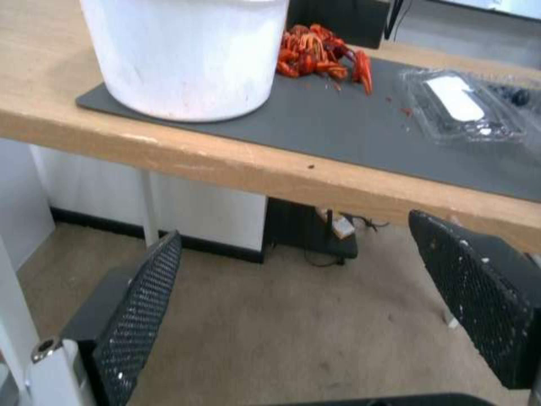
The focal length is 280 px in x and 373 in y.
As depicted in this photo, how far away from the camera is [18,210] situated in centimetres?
99.4

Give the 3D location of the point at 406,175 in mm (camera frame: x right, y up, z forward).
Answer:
(124, 21, 248)

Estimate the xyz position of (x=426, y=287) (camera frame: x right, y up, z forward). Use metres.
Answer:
(0.717, -0.275, 1.235)

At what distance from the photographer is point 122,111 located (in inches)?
9.77

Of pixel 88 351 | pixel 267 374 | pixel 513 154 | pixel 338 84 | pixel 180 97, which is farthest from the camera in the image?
pixel 267 374

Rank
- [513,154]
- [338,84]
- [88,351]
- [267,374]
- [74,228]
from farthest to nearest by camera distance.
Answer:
[74,228]
[267,374]
[338,84]
[513,154]
[88,351]

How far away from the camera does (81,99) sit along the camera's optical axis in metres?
0.25

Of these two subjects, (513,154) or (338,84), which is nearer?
(513,154)

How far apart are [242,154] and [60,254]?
1176 millimetres

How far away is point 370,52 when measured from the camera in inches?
24.47

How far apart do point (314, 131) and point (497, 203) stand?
16.9 cm

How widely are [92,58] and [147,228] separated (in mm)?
757

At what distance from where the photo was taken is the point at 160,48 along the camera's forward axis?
211 millimetres

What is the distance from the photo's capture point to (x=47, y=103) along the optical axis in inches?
9.66

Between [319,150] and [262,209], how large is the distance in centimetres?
81.9

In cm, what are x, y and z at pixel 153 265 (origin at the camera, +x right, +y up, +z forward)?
(-4.1, -1.6, 9.6)

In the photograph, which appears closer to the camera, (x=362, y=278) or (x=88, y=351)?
(x=88, y=351)

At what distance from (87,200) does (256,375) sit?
2.841ft

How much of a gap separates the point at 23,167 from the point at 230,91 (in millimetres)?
1148

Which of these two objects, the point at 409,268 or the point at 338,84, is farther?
the point at 409,268

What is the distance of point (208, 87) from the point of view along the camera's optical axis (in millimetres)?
236

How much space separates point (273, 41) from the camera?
263mm

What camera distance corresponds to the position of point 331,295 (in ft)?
3.70
